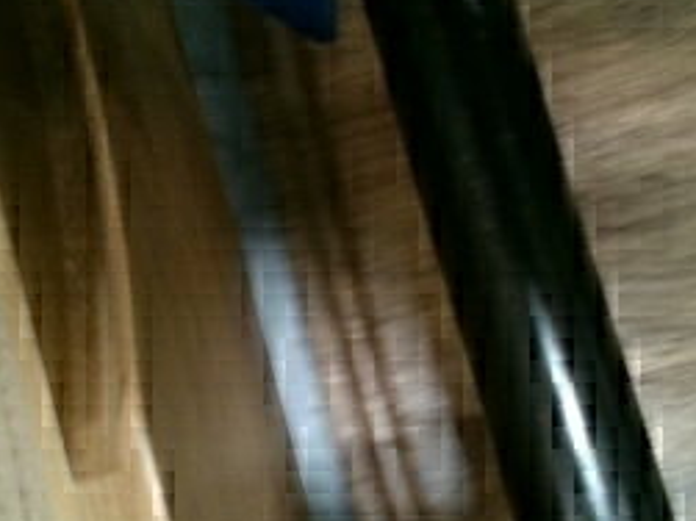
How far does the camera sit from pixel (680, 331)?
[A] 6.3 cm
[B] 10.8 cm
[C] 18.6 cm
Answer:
C
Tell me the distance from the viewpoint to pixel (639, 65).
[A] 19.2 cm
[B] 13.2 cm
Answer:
A
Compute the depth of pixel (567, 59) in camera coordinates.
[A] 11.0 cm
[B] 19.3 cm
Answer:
B
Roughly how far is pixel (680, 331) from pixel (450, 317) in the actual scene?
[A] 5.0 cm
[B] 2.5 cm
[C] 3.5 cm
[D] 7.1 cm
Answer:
A
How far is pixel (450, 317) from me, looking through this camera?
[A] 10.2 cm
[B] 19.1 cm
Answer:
B
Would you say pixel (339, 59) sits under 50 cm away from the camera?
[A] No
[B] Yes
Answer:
B
